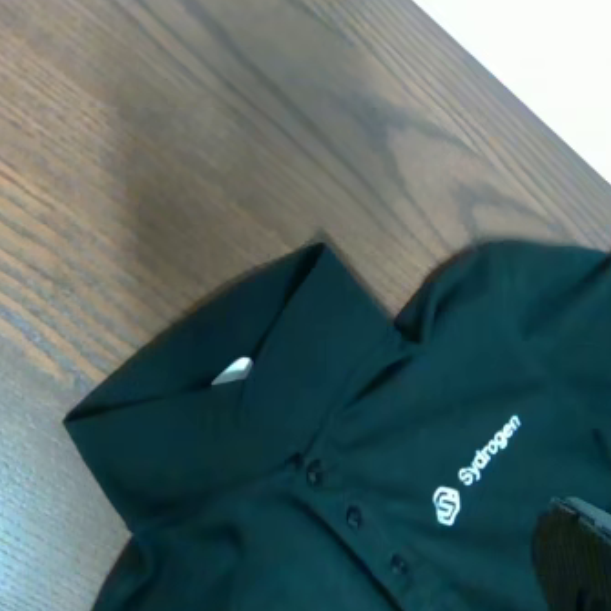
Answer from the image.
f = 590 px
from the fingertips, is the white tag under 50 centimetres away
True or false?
true
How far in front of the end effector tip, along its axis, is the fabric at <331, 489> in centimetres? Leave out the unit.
20.6
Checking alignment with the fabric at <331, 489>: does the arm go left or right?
right
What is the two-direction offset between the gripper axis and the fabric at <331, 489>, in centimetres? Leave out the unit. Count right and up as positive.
(4.3, -17.7)
